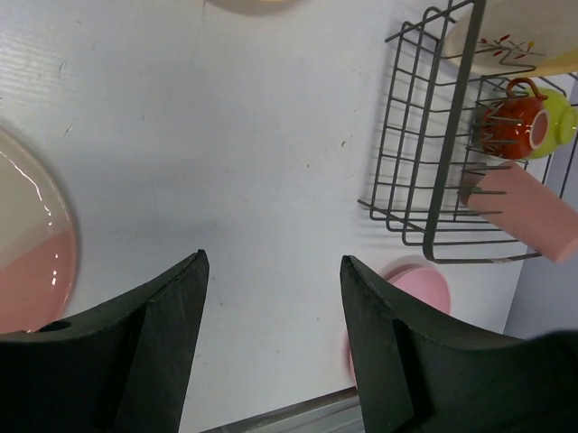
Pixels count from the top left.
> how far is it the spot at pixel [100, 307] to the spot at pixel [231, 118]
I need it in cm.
23.4 centimetres.
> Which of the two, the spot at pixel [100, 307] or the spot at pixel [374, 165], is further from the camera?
The spot at pixel [374, 165].
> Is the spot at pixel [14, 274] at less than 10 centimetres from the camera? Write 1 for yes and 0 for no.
0
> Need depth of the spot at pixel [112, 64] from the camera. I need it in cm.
24.0 centimetres.
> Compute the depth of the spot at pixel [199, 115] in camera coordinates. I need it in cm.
28.1 centimetres.
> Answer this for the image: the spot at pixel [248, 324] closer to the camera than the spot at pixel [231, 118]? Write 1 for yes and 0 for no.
0
